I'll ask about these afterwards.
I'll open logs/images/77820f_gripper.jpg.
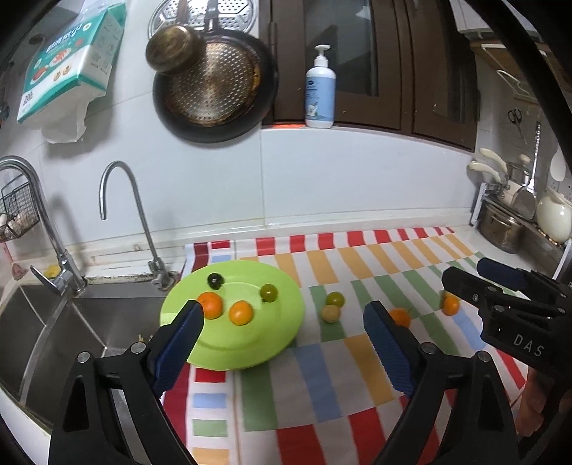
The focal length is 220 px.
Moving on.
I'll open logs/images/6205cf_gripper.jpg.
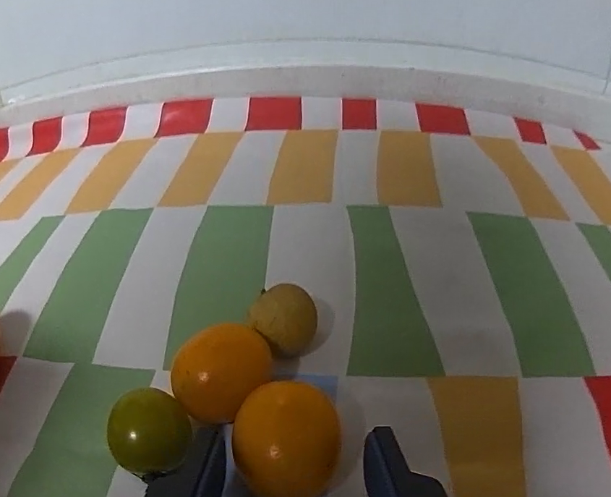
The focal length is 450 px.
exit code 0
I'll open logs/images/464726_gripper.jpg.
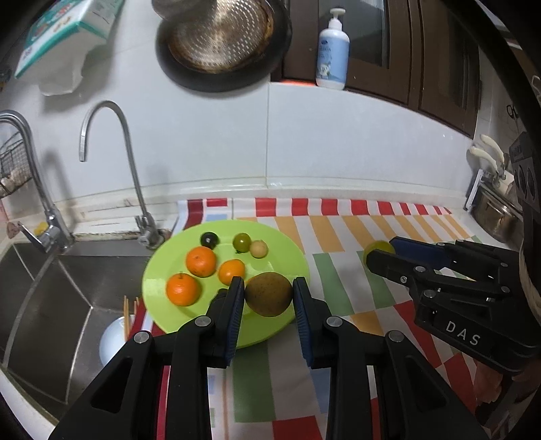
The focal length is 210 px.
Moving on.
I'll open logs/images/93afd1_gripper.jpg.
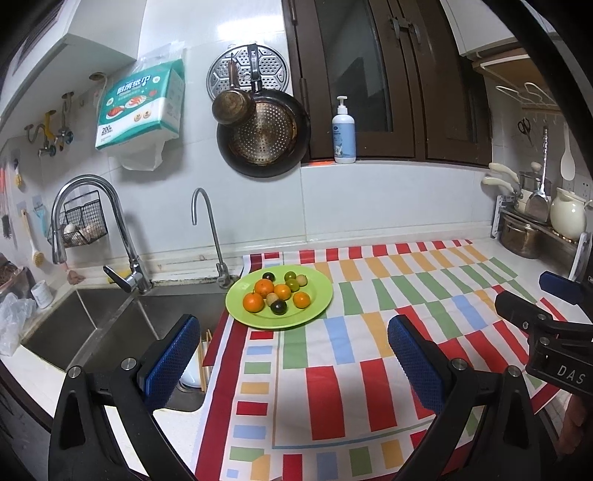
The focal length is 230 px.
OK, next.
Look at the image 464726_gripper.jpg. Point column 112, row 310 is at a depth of 22.6 centimeters.
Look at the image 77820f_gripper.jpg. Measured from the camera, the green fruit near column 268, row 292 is 32.5 centimeters away.
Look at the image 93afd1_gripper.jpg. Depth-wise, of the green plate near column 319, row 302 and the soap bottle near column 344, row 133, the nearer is the green plate.
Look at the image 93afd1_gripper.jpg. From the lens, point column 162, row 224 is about 59.3 centimeters away.
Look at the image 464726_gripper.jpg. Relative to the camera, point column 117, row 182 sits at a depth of 35.8 centimeters.
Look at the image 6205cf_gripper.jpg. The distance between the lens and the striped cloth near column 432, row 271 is 20.2 centimeters.
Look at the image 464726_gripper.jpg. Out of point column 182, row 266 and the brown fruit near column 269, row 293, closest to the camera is the brown fruit near column 269, row 293.
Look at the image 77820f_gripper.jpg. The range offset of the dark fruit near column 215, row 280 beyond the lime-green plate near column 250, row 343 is 8.5 centimeters.
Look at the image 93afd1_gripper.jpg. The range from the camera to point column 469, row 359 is 24.5 centimeters.
